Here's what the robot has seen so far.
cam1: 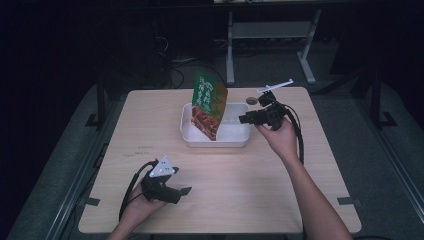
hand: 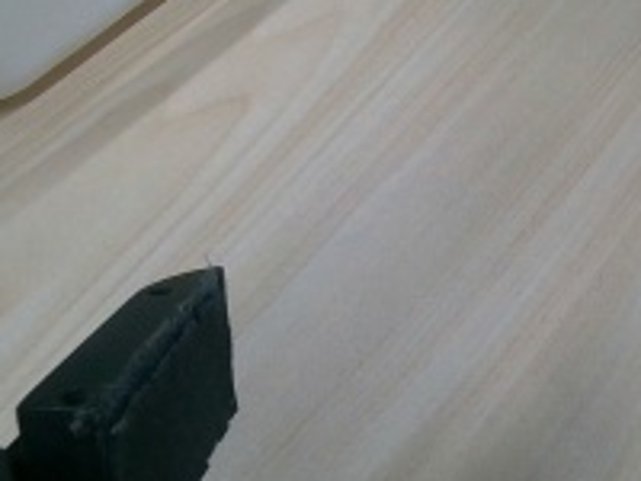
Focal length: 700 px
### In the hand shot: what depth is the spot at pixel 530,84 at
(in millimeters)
192 millimeters

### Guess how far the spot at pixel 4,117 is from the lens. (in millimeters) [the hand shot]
205 millimeters

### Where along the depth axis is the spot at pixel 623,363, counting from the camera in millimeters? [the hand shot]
147 millimeters

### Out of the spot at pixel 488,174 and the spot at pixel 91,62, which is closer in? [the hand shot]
the spot at pixel 488,174

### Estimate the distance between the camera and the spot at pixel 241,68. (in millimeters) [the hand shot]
206 millimeters

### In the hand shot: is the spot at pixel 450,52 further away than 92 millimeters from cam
yes

